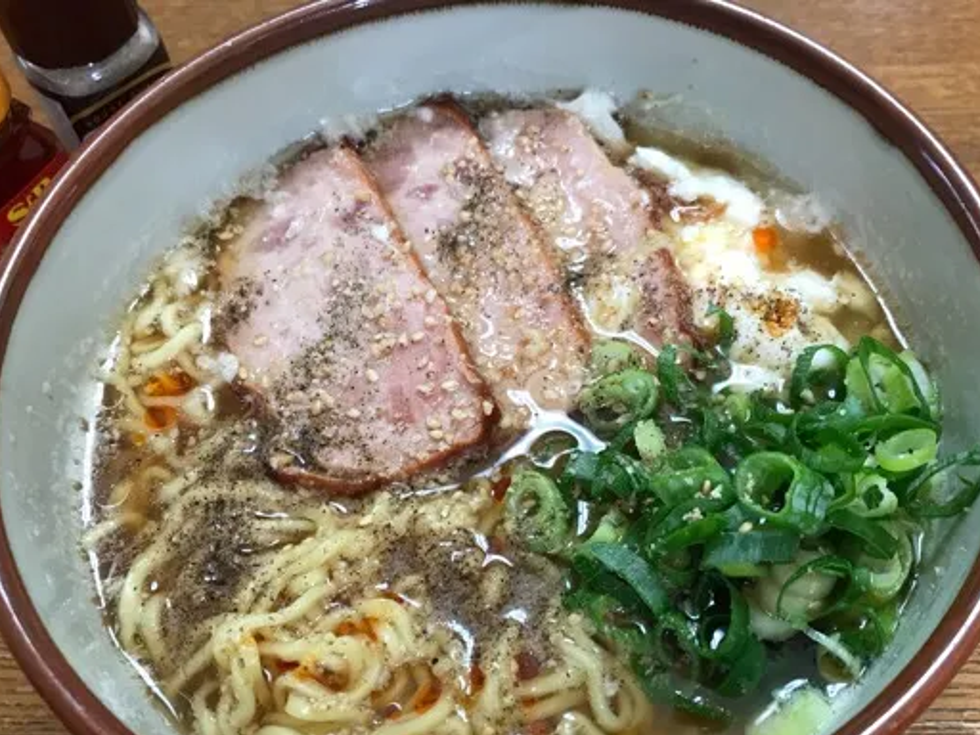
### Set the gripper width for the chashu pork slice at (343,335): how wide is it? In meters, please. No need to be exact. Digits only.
0.05

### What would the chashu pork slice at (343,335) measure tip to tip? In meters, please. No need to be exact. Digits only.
0.07

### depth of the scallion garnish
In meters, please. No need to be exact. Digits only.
0.32

